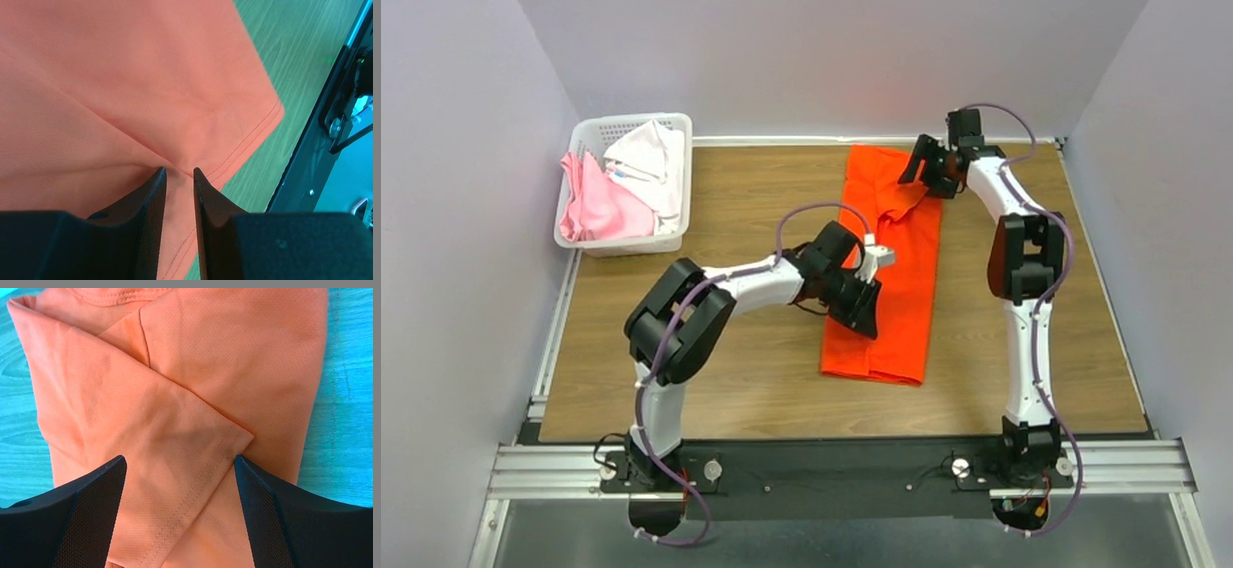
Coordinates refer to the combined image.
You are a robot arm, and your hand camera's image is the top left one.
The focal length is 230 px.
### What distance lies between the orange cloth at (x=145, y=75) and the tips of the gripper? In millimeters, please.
63 mm.

